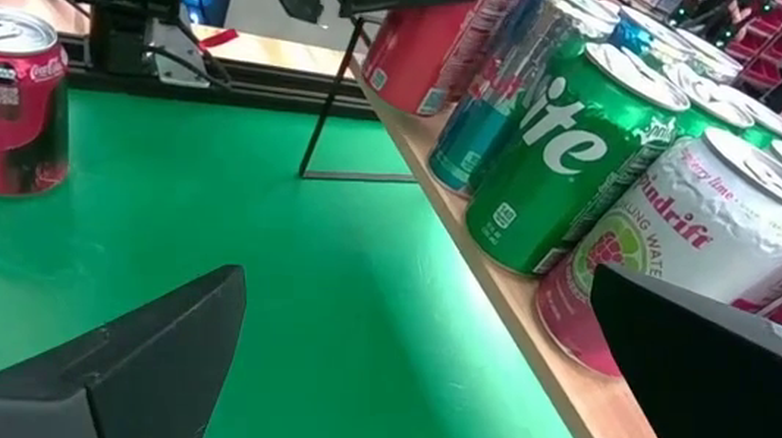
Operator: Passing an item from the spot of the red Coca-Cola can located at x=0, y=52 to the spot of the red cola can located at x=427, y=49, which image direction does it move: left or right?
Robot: Right
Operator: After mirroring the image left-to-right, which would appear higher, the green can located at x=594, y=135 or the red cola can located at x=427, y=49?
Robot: The red cola can
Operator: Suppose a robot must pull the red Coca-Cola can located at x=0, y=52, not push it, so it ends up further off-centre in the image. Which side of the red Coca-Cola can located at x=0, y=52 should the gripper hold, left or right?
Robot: Left
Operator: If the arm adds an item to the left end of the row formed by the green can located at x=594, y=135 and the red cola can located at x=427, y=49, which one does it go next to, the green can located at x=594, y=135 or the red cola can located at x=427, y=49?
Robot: The red cola can
